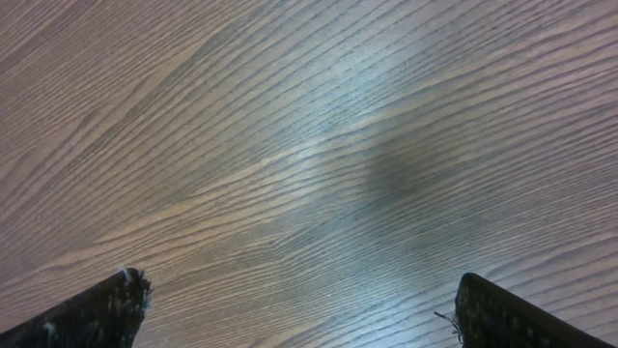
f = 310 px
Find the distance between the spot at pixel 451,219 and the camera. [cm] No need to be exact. 26 centimeters.
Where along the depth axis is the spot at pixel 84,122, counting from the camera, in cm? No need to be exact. 32 centimeters.
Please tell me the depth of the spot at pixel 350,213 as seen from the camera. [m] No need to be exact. The camera is 0.28 meters from the spot at pixel 350,213.
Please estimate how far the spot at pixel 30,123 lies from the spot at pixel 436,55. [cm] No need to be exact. Around 41 centimeters, point to point.
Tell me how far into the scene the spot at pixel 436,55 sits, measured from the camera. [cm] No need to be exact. That's 25 centimeters.
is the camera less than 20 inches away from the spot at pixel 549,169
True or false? true
